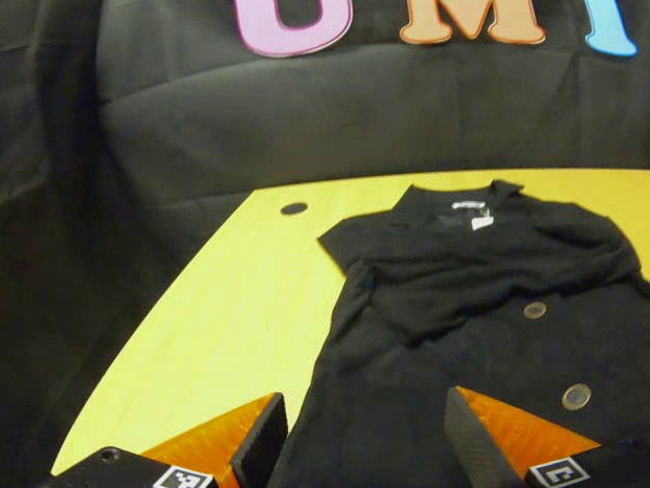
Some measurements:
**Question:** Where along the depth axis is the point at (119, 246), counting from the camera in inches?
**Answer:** 30.0 inches from the camera.

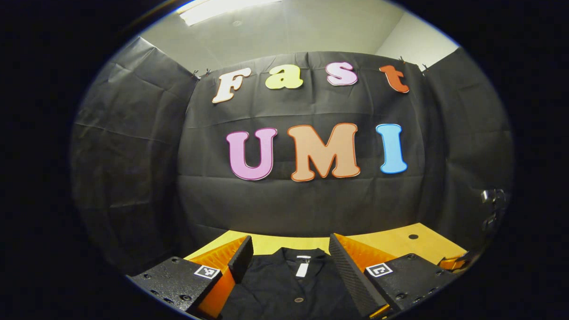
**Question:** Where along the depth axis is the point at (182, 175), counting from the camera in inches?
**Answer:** 33.0 inches from the camera.

